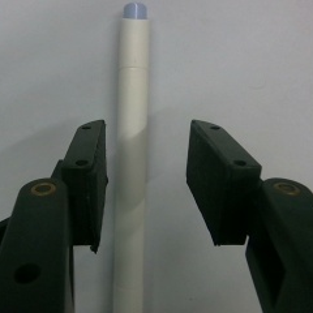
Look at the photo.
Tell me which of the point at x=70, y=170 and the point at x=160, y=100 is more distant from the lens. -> the point at x=160, y=100
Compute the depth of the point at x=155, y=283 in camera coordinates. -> around 5.2 inches
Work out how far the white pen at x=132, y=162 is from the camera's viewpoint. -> around 4.8 inches
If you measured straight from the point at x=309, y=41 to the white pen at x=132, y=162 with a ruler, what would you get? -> around 4.1 inches
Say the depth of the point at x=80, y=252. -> around 4.9 inches
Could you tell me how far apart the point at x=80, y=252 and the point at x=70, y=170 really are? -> around 2.6 inches
